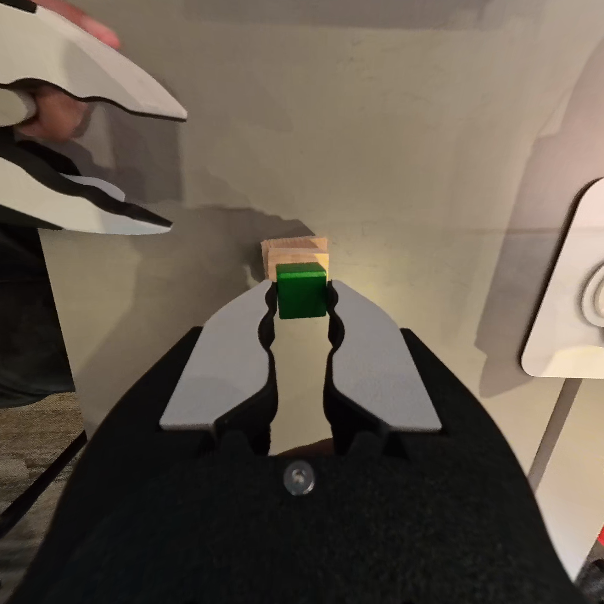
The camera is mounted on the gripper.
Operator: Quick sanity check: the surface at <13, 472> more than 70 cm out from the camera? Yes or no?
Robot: yes
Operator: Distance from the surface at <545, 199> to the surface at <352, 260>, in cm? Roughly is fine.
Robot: around 20 cm
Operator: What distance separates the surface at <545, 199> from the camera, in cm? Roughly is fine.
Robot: around 26 cm
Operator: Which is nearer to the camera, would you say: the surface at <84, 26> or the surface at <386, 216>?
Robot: the surface at <84, 26>
